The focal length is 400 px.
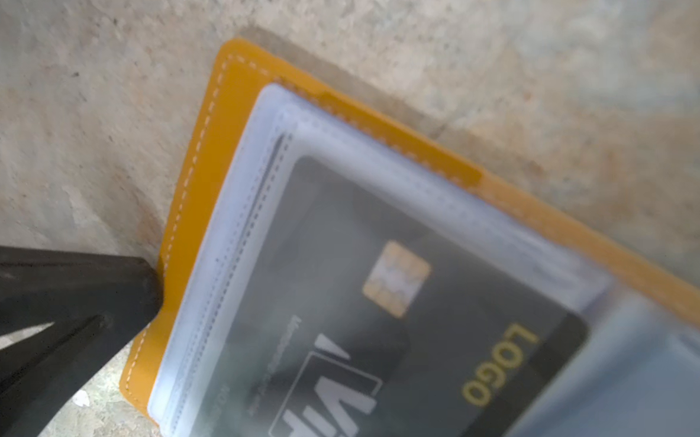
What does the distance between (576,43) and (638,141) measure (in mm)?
19

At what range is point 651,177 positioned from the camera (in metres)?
0.078

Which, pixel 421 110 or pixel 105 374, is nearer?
pixel 421 110

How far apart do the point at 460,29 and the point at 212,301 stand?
0.074 metres

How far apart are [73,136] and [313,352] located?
93mm

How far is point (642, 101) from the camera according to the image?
0.252ft

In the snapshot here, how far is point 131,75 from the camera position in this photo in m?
0.099

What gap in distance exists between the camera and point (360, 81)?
0.283ft

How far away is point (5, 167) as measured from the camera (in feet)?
0.384

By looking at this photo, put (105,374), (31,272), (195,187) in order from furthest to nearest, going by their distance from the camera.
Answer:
(105,374) > (195,187) > (31,272)

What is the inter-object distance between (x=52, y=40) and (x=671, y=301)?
148 millimetres

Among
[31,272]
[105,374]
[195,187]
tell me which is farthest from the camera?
[105,374]

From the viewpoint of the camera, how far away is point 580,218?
82 mm

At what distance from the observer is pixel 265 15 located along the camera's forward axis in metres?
0.089

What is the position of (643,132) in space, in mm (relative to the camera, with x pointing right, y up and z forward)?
(47, 13, 78)

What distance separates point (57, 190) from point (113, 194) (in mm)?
23

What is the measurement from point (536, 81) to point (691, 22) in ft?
0.067

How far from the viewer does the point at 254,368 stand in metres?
0.088

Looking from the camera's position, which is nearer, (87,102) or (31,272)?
(31,272)

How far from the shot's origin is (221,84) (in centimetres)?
9.1

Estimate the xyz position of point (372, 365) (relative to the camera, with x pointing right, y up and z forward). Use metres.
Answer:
(0.004, -0.027, 0.076)

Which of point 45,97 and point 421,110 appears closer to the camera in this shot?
point 421,110

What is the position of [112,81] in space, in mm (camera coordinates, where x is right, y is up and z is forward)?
(-64, 34, 101)
